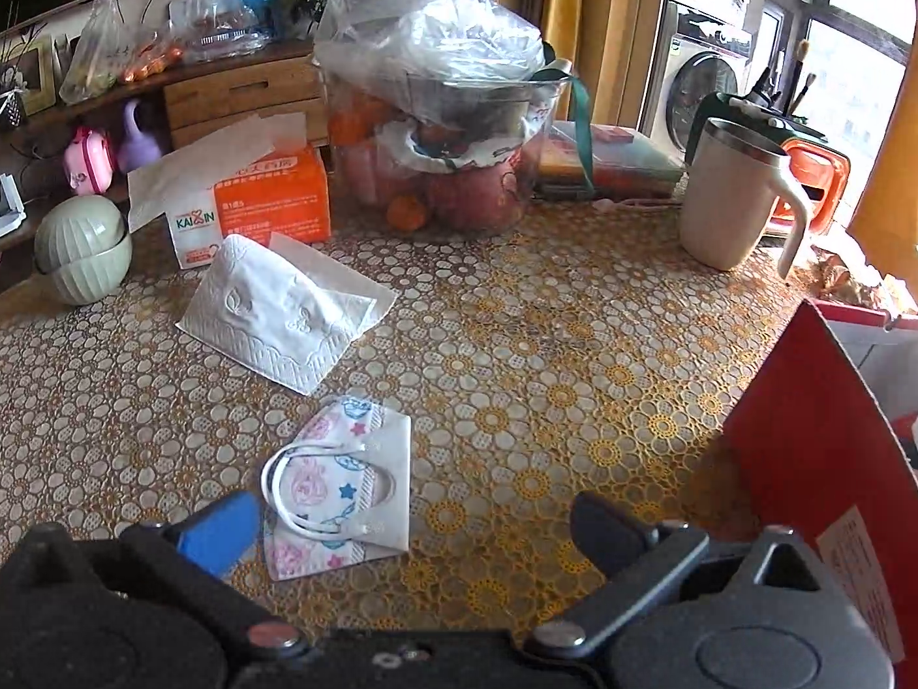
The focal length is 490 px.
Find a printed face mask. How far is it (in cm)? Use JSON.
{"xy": [335, 488], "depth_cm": 23.6}
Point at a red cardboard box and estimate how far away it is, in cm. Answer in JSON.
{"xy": [825, 467], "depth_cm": 16.8}
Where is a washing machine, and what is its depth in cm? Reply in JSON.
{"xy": [708, 52], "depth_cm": 130.9}
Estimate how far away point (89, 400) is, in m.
0.270
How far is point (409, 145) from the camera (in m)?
0.352
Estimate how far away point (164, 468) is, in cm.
24.1
